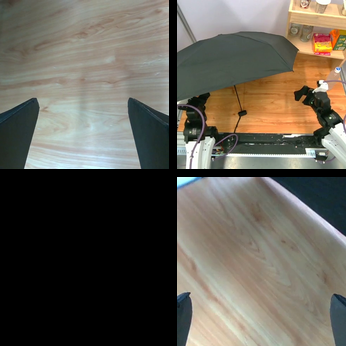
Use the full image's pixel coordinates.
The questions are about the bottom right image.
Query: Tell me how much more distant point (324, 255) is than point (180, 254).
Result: 176 millimetres
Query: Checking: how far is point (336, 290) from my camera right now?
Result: 506 millimetres
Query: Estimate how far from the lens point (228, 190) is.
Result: 458 millimetres
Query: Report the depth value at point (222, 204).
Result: 438 millimetres
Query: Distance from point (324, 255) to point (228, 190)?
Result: 238 millimetres
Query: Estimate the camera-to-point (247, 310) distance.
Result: 377 millimetres
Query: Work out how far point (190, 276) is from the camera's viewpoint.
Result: 351 millimetres
